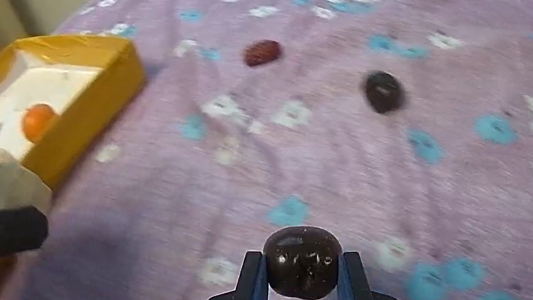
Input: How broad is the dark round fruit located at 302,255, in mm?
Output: 22 mm
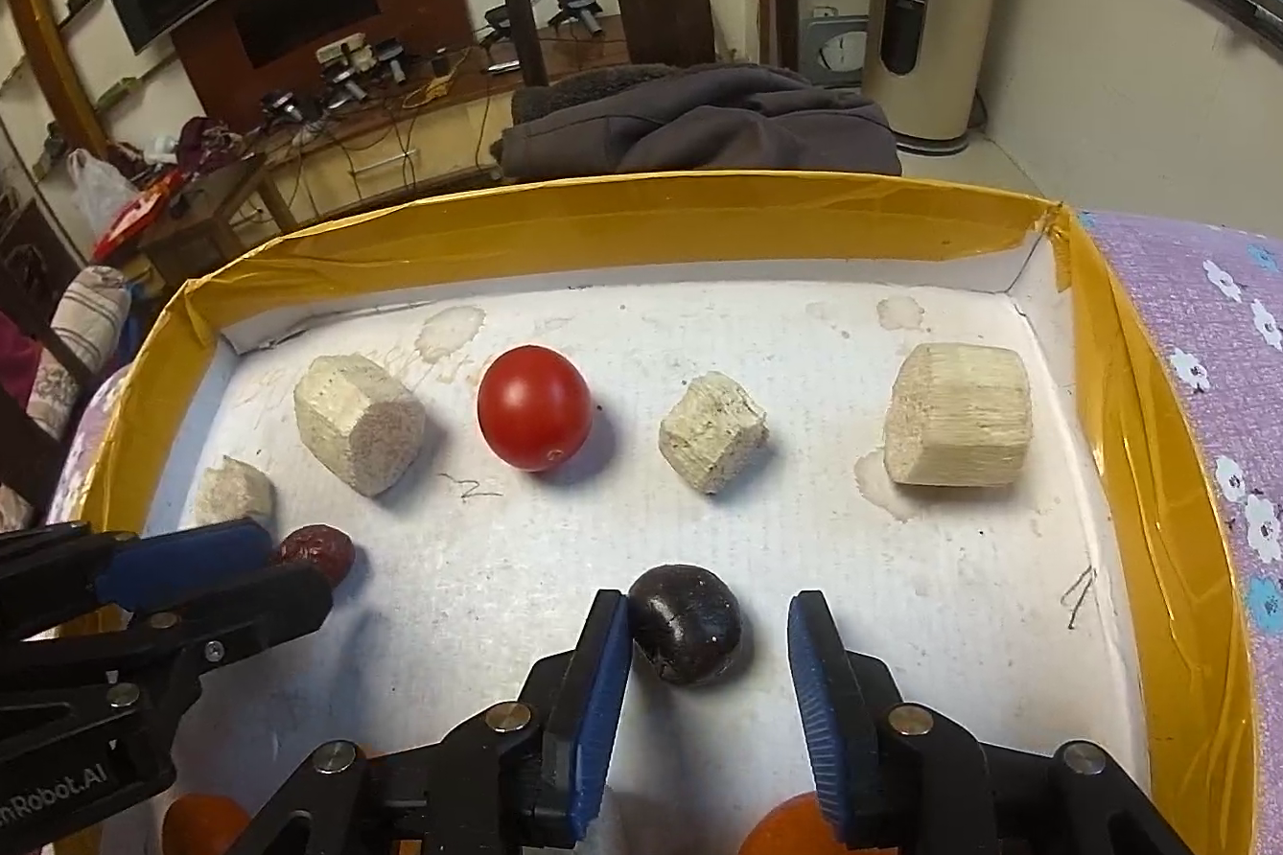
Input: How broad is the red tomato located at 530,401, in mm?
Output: 28 mm
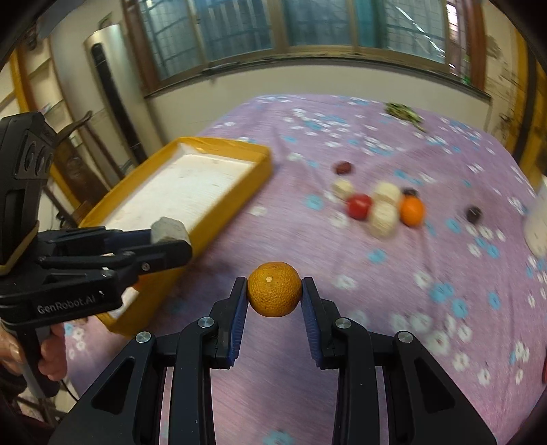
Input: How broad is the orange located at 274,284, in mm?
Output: 29 mm
